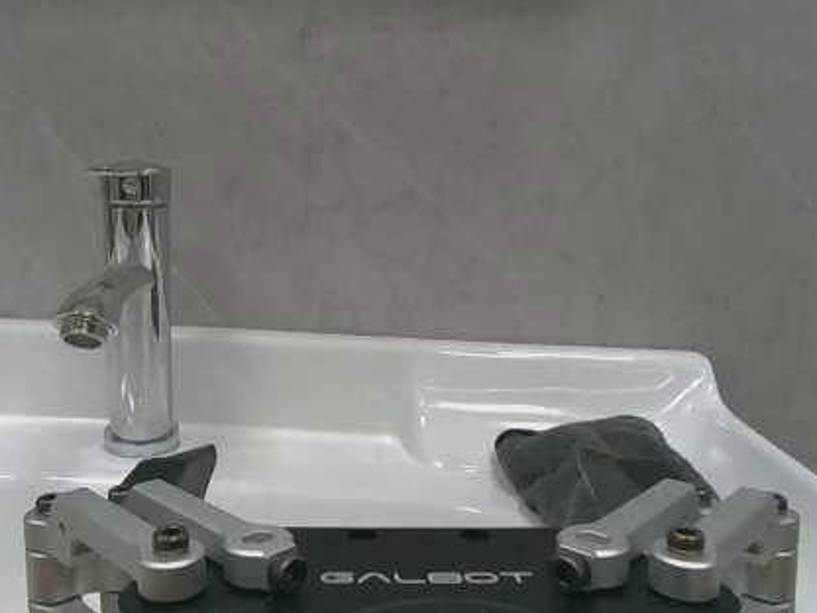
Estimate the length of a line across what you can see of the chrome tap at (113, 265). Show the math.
Physical size ≈ 19.1 cm
Edges: (110, 164), (119, 453)
Size in the image = sqrt((119 - 110)^2 + (453 - 164)^2) = 289 px
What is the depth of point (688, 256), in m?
0.576
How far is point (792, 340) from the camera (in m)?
0.587
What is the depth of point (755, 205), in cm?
56.9
